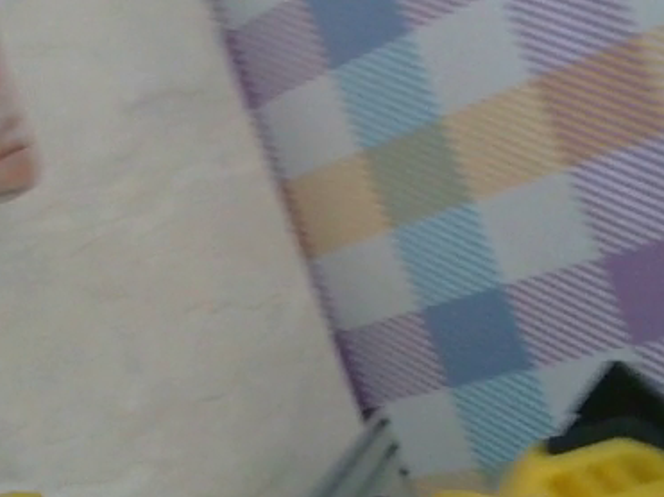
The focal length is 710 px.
What's the camera's distance to the point at (178, 249), in mm? Return JSON.

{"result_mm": 520}

what depth is the point at (507, 27) at
Use mm. Return JSON.

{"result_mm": 677}

What is the depth value of the point at (231, 329), in mm? Return JSON.

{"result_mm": 554}

Judge whether the point at (344, 437) lies more than 1500 mm away from the camera. Return JSON.

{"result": false}

Estimate depth: the point at (408, 186). Use mm. Return JSON.

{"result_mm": 731}

Which is nearer to us in this shot, the point at (15, 236) or the point at (115, 251)? Return JSON.

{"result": "point at (15, 236)"}

Estimate how far the point at (178, 249) lies from the point at (408, 186) in the physical scene. Use mm. Return JSON.

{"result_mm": 292}

Quick check: how far is the point at (507, 27) from the point at (115, 251), in mm? Return JSON.

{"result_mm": 428}

